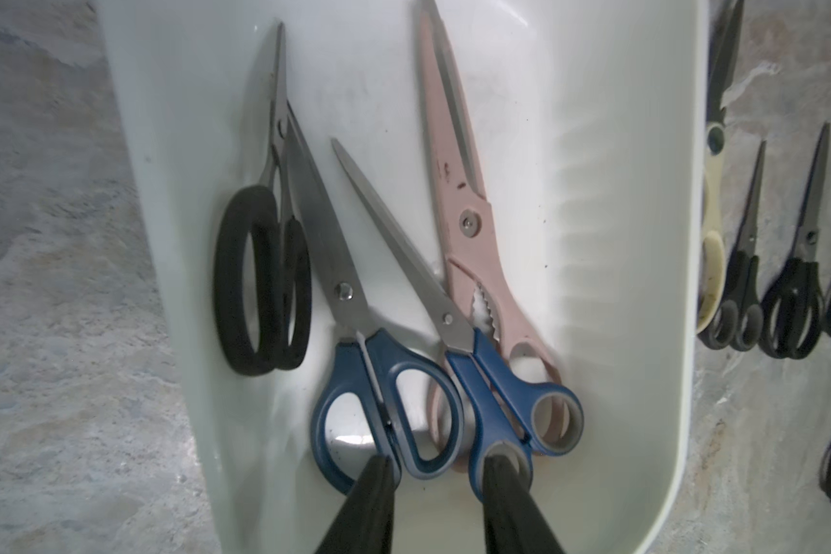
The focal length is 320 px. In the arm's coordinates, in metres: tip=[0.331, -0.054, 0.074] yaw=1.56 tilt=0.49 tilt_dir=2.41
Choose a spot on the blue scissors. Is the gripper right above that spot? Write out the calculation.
Blue scissors: pixel (478, 364)
Spot straight below the gripper: (401, 397)
Offset right in the image ~ 0.036 m
Offset up in the image ~ 0.010 m
Image right, in the arm's axes = (cos(yaw), sin(yaw)) = (cos(1.56), sin(1.56)) = (0.011, 1.000)
Image up, in the arm's axes = (-sin(yaw), cos(yaw)) = (-1.000, 0.011)
Move = offset right * image right + offset up * image up = 0.036 * (0.011, 1.000) + 0.010 * (-1.000, 0.011) = (-0.010, 0.036) m
New position = tip + move = (0.331, -0.054) + (-0.010, 0.036) = (0.321, -0.018) m
Length of the move = sqrt((-0.010)**2 + 0.036**2) = 0.037 m
Lined up (within 0.02 m)? 0.037 >= 0.02, so no
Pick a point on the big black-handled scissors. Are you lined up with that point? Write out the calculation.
Big black-handled scissors: pixel (278, 241)
Spot straight below the gripper: (401, 397)
Offset right in the image ~ -0.043 m
Offset up in the image ~ 0.063 m
Image right, in the arm's axes = (cos(yaw), sin(yaw)) = (cos(1.56), sin(1.56)) = (0.011, 1.000)
Image up, in the arm's axes = (-sin(yaw), cos(yaw)) = (-1.000, 0.011)
Move = offset right * image right + offset up * image up = -0.043 * (0.011, 1.000) + 0.063 * (-1.000, 0.011) = (-0.063, -0.042) m
New position = tip + move = (0.331, -0.054) + (-0.063, -0.042) = (0.268, -0.096) m
Length of the move = sqrt((-0.063)**2 + (-0.042)**2) = 0.076 m
Lined up (within 0.02 m)? 0.076 >= 0.02, so no
